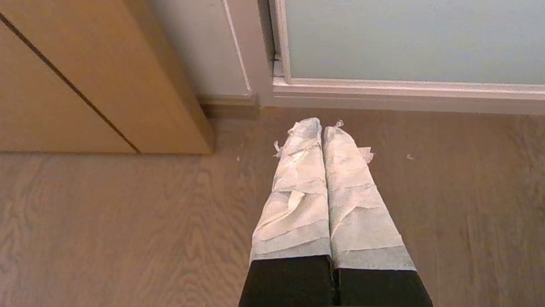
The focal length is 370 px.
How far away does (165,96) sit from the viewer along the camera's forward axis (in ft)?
1.919

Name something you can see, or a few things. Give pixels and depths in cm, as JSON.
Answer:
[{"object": "wooden cabinet", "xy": [33, 41], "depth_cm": 47.7}]

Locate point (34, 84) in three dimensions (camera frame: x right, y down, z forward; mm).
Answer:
(-362, -106, 570)

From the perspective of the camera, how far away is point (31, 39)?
0.473 metres

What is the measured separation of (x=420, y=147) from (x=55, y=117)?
0.715m

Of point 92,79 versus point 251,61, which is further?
point 251,61

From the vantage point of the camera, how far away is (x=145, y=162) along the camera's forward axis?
2.703 ft

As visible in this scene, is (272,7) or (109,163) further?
(109,163)

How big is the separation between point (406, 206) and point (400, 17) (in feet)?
1.182

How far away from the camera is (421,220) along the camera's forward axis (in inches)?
28.21

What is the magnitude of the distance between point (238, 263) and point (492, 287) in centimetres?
47.0

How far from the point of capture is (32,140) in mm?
767

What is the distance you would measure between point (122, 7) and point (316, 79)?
45.3 centimetres

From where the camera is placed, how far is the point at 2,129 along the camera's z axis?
0.728 meters

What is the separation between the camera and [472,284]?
662 millimetres

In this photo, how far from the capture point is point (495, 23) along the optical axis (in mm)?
584

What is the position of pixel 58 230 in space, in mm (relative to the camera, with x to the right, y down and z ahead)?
(-445, 160, 782)

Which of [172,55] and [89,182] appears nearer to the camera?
[172,55]
